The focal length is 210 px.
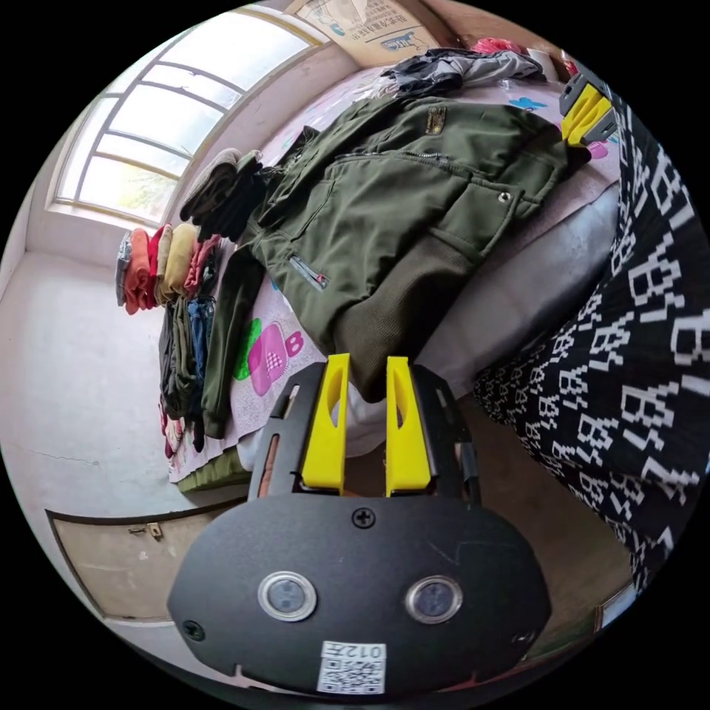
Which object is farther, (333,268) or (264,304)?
(264,304)

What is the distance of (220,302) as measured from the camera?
485mm

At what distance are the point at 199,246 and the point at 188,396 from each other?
737 mm

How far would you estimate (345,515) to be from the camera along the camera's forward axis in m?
0.048

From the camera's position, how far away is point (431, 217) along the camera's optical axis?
194 millimetres

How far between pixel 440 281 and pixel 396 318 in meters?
0.057

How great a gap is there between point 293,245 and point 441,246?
34.7 cm

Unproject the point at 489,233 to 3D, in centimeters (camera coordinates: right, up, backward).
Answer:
(13.3, 13.1, -16.3)

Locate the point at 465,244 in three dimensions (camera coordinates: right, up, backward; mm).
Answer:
(105, 115, -170)

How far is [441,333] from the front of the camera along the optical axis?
23.4 cm

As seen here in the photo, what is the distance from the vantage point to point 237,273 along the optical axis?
1.593ft

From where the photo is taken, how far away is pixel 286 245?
1.374 feet

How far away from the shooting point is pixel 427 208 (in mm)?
197

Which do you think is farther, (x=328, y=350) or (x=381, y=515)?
(x=328, y=350)

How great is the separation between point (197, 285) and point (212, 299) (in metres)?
0.125

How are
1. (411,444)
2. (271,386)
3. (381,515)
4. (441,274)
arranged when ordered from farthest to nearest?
(271,386), (441,274), (411,444), (381,515)

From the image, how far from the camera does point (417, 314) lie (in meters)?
0.195

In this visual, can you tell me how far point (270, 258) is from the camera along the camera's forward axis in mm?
427

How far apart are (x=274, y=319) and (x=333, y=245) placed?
211mm

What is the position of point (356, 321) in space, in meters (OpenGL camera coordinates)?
(-0.002, 0.040, -0.204)

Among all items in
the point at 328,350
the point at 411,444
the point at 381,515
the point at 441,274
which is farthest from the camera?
the point at 328,350

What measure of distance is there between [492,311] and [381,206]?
198mm

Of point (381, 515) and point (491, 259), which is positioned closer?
point (381, 515)
